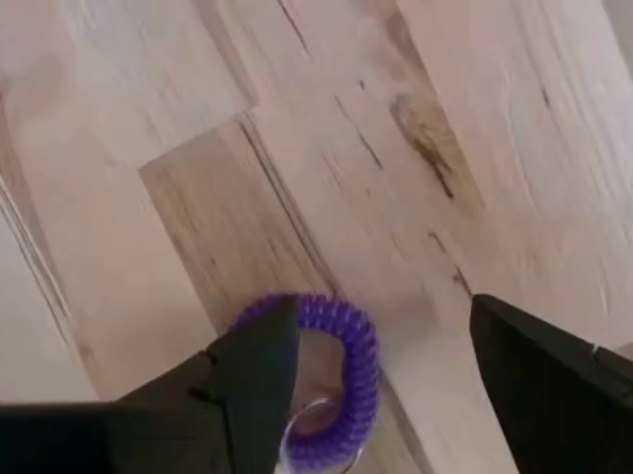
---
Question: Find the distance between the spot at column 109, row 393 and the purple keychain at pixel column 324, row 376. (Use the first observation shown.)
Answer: 7.7 cm

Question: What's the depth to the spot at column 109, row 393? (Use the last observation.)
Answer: 15.2 cm

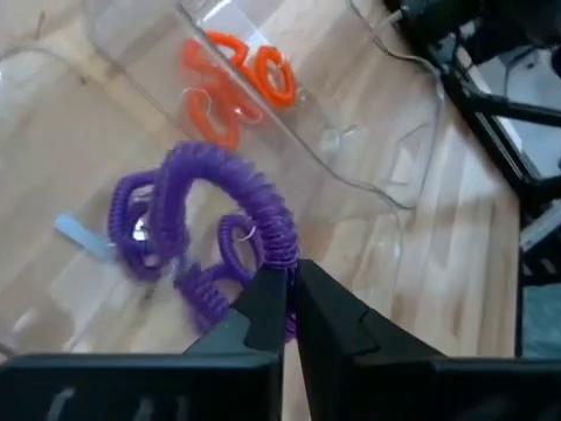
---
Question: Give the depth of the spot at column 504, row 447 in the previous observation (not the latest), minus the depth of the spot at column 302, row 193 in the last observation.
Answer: -23.4 cm

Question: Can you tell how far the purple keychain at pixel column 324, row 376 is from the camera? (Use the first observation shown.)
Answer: 13.1 cm

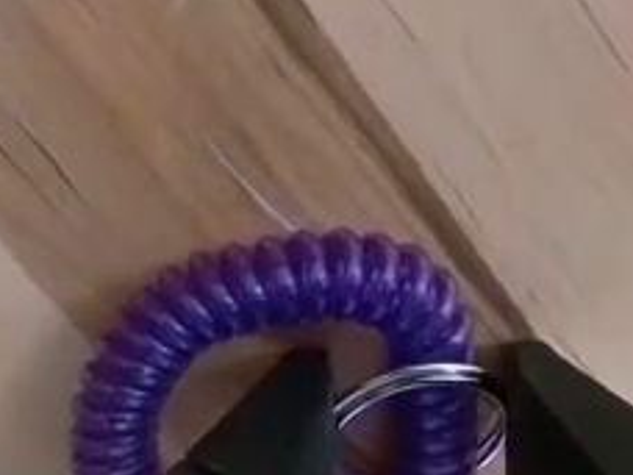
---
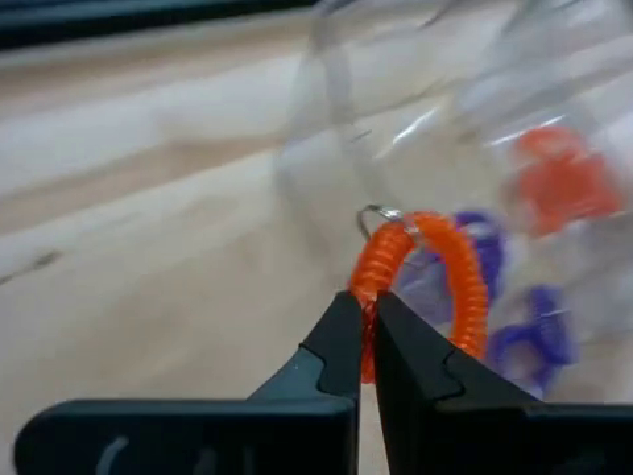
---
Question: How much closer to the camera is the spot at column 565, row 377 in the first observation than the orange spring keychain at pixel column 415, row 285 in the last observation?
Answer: 21.6 cm

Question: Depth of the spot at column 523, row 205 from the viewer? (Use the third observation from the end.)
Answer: 72.4 cm

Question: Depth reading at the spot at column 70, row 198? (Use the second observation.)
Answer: 22.3 cm

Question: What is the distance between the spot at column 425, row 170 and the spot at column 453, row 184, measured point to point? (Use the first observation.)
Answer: 0.8 cm

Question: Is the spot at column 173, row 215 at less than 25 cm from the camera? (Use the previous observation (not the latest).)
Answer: yes

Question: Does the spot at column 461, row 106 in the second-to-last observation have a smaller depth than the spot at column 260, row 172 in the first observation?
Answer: yes

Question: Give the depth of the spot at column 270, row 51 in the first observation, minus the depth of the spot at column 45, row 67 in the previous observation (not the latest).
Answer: 2.4 cm

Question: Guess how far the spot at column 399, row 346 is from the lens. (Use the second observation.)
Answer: 6.2 cm

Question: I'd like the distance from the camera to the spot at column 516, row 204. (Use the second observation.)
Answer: 72.3 cm

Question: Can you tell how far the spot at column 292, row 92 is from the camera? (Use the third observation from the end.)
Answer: 36.6 cm

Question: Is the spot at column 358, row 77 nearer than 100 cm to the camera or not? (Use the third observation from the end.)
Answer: yes

